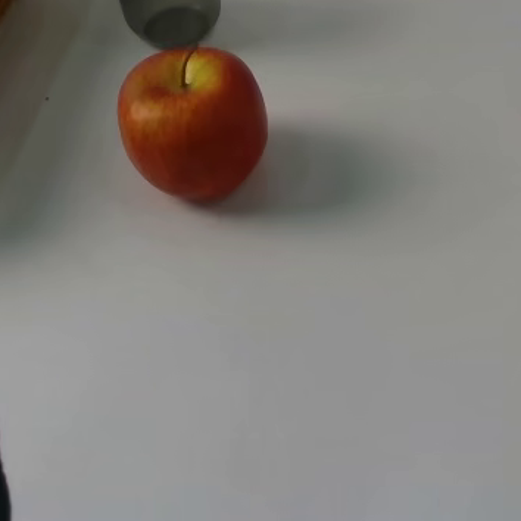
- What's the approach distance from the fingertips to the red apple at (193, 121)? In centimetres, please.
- 32.9 centimetres
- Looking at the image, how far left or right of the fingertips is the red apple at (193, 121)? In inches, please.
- 2.2 inches to the left
